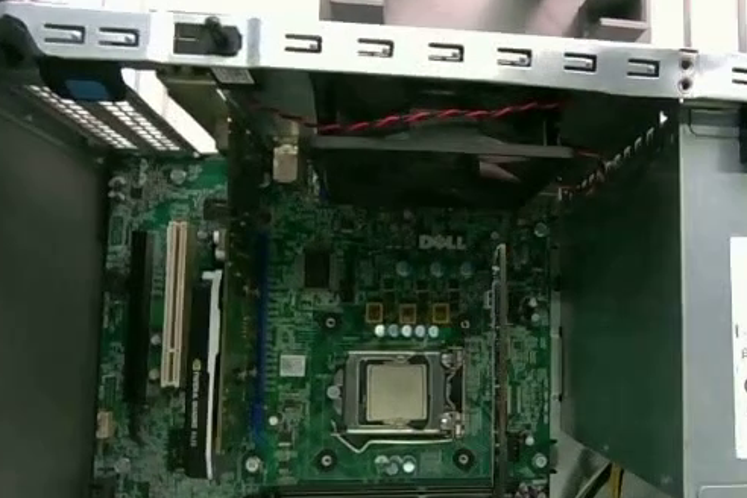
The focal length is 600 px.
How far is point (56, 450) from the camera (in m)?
0.282
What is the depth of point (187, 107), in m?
0.250
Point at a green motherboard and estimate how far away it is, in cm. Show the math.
Pixel: (298, 343)
Opposite edges: (100, 382), (549, 409)
Apparent size = sqrt((549 - 100)**2 + (409 - 382)**2) = 450 px
Actual size ~ 24.3 cm
Depth = focal length * actual size / apparent size = 600 * 24.3 / 450 = 32.4 cm
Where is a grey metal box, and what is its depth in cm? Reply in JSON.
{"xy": [649, 397], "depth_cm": 23.5}
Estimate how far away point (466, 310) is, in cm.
34.3
